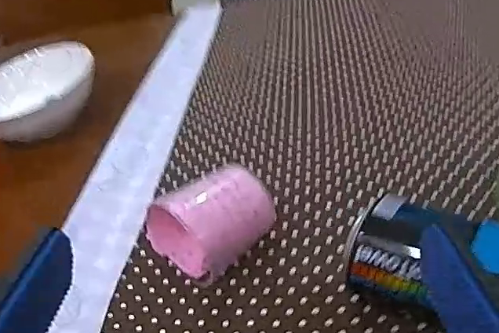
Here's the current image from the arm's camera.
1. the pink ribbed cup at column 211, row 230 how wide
2.4 inches.
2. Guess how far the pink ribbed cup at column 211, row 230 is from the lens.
11.6 inches.
